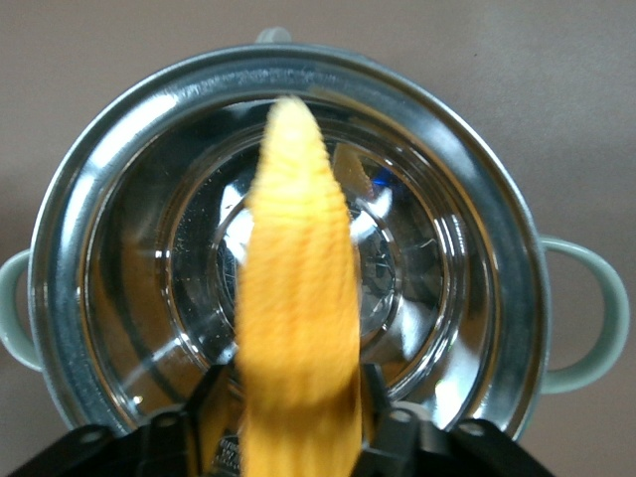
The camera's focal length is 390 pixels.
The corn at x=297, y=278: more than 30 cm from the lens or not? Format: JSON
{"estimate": false}

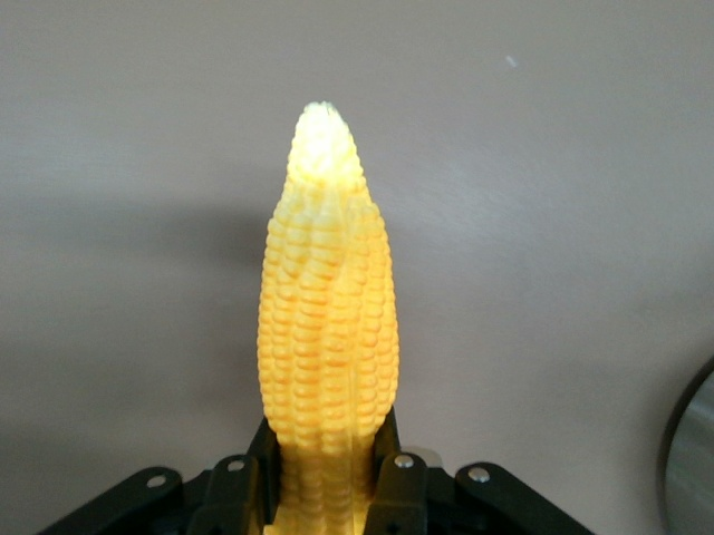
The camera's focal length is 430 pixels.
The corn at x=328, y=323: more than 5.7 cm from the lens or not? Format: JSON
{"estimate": true}

